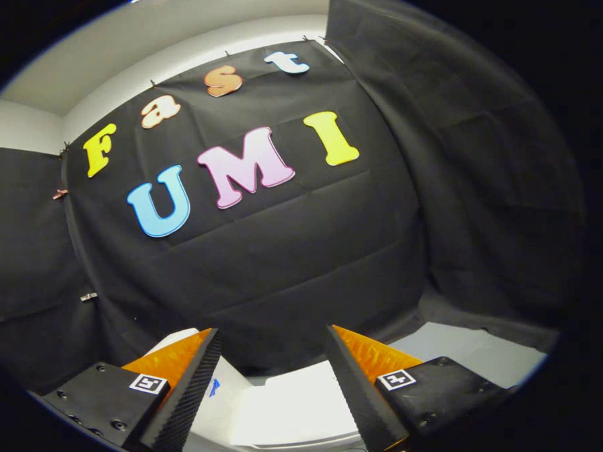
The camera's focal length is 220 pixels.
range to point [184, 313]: 0.81 m
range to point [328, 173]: 0.89 m
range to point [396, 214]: 0.94 m
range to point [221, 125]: 0.88 m
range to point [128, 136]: 0.84 m
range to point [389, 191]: 0.94 m
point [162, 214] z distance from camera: 0.82 m
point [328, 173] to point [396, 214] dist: 0.37 m
